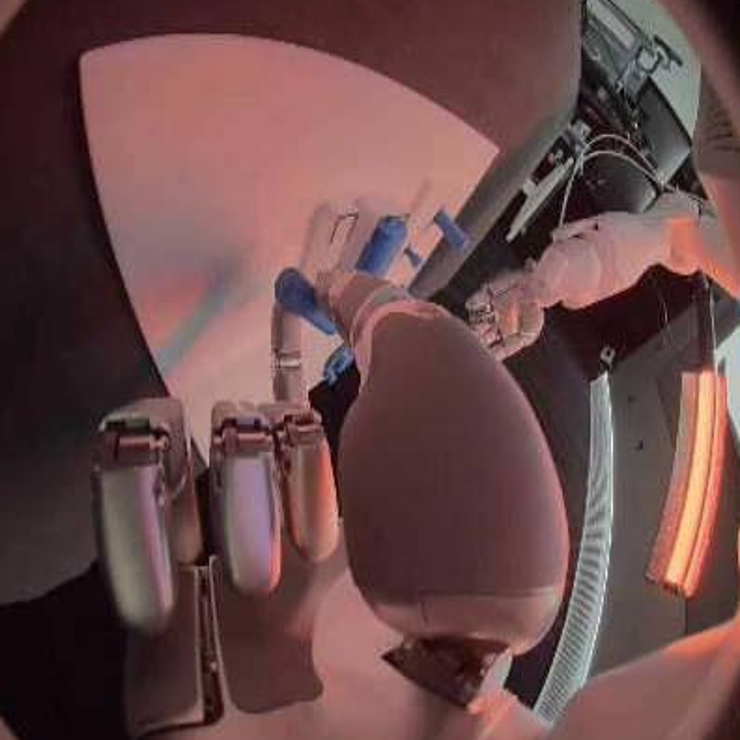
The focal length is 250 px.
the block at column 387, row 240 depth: 171 mm
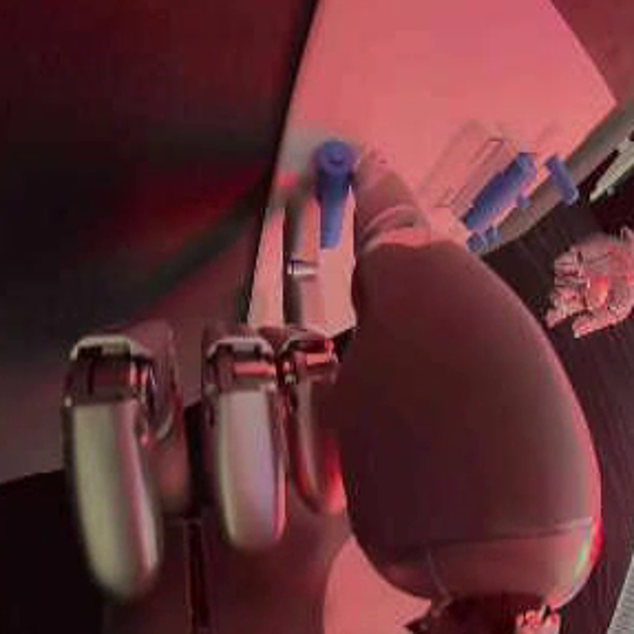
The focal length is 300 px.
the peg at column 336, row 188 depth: 119 mm
